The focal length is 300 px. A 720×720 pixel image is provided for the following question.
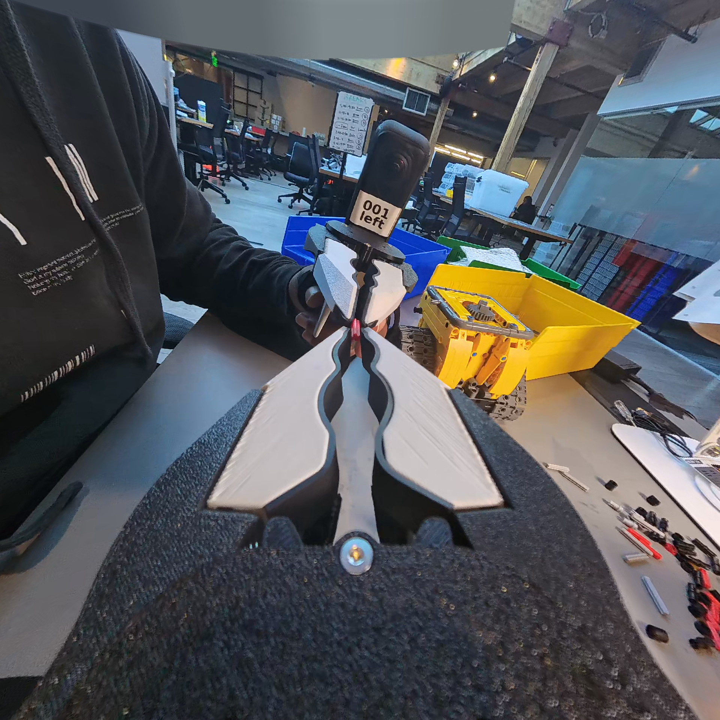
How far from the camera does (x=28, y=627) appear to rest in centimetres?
13.8

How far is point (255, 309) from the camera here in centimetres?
36.4

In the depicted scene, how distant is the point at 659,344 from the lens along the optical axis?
360.3 centimetres

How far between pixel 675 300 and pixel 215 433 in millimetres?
5303

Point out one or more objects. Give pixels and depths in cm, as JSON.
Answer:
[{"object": "yellow tracked toy vehicle", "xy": [479, 342], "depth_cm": 27.9}, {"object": "yellow bin", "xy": [565, 311], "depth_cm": 59.4}]

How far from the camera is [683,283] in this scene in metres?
3.553

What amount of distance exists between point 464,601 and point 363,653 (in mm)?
17

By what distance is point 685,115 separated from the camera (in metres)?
3.700

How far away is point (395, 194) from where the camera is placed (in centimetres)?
25.1

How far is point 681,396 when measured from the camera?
2.370 metres

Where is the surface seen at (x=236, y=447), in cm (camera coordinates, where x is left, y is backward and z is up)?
(3.1, -7.5, -2.2)

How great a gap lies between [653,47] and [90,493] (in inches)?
258.91

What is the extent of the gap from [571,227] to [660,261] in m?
1.516

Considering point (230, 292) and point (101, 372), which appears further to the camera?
point (230, 292)

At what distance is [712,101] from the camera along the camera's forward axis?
3.205m

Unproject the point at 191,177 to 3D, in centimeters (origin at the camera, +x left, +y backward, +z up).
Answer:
(215.6, -387.3, 233.9)

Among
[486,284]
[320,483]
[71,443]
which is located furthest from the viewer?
[486,284]

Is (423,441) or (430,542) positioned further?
(423,441)
